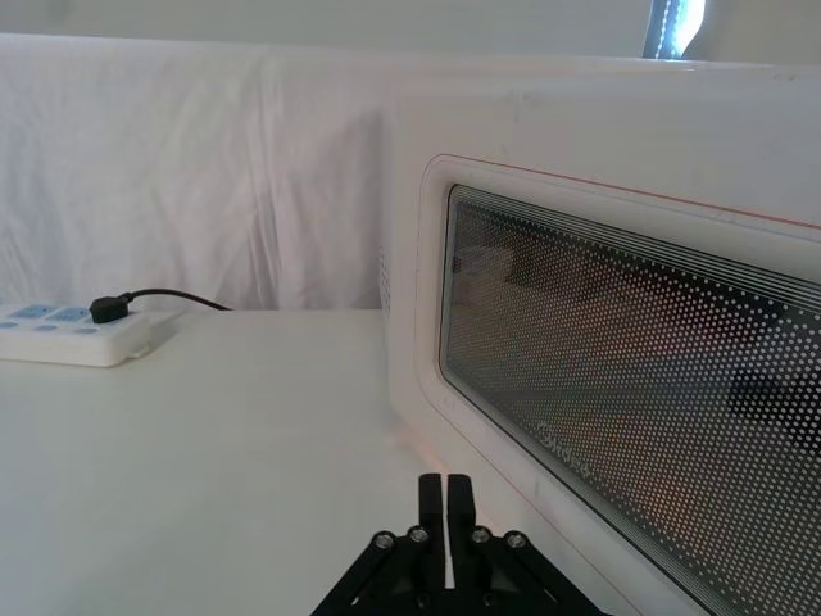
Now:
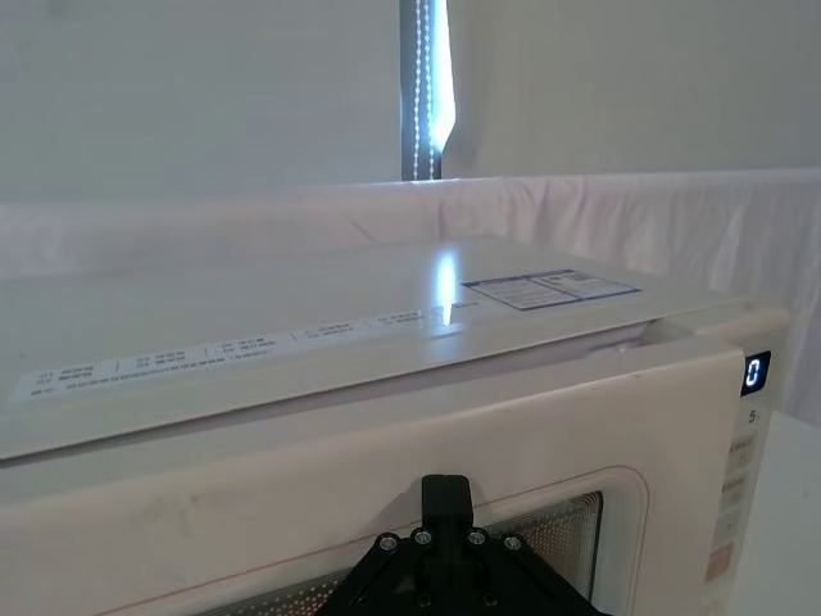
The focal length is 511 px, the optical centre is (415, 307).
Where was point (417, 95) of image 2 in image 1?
[669, 4]
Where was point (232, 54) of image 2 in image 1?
out of view
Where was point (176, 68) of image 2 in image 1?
out of view
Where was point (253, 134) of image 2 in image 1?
[524, 27]
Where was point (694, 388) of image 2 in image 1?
out of view
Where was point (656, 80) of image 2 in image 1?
out of view
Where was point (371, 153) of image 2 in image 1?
[617, 51]
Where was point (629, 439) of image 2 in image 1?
out of view
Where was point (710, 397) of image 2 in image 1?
out of view
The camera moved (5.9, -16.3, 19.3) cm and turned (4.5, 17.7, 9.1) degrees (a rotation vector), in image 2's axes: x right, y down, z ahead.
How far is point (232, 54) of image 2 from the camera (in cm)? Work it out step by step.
Match in image 1: out of view, so can't triangulate
Depth ≈ 62.3 cm
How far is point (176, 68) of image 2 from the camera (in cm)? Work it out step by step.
Match in image 1: out of view, so can't triangulate
Depth ≈ 60.1 cm
